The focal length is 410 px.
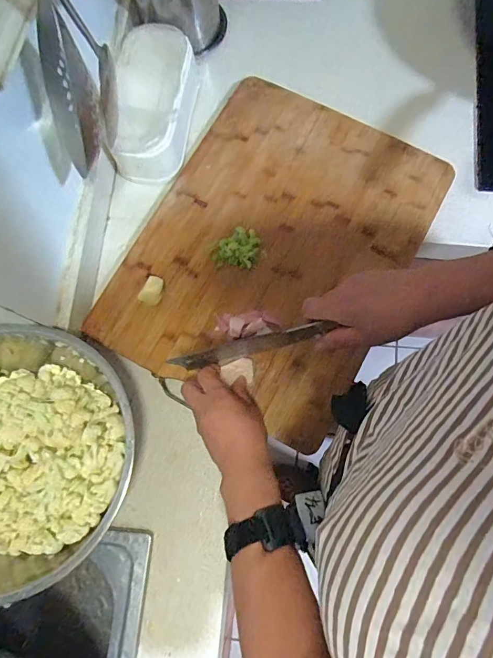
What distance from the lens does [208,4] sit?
62.6 cm

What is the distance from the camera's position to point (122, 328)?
0.55m

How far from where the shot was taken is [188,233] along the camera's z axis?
1.879ft

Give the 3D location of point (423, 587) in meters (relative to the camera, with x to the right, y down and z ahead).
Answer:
(0.076, 0.110, 0.163)

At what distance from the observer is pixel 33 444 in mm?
490

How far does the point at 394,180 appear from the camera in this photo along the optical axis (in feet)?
1.87

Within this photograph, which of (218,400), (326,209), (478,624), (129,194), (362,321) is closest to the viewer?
(478,624)

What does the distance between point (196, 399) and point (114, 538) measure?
21.2cm

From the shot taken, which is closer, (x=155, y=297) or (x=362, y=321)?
(x=362, y=321)

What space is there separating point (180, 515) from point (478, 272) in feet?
1.41

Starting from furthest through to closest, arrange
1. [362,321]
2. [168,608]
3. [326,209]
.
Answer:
[326,209] > [168,608] > [362,321]

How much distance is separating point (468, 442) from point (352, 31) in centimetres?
73.9

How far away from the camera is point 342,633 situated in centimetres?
19.1

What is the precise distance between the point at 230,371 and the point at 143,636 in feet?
1.06

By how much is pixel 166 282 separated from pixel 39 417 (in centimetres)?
22.3

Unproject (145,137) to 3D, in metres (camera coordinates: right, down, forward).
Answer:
(-0.133, -0.257, 0.578)

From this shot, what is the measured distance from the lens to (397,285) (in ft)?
1.21

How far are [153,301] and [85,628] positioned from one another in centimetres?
53.6

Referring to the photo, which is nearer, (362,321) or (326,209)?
(362,321)

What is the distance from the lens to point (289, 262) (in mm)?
554

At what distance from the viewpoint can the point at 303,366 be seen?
20.41 inches

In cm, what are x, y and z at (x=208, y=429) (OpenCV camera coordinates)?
(-3.9, 10.7, 43.3)
